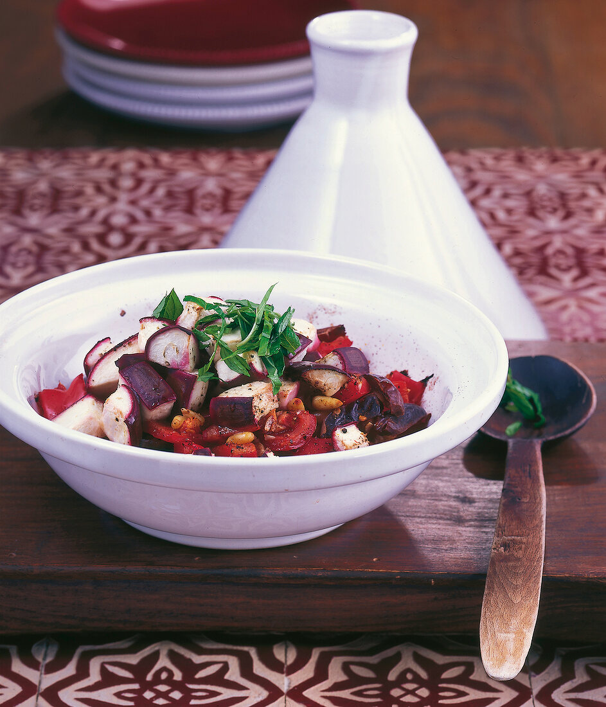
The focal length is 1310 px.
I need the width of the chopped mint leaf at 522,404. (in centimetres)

2.0cm

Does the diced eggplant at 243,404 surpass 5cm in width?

no

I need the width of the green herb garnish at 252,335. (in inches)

2.5in

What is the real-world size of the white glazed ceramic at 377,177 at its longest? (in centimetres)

23.9cm

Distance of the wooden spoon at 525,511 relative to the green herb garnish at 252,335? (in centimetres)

16.6cm

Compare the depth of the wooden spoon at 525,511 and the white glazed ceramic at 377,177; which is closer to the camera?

the wooden spoon

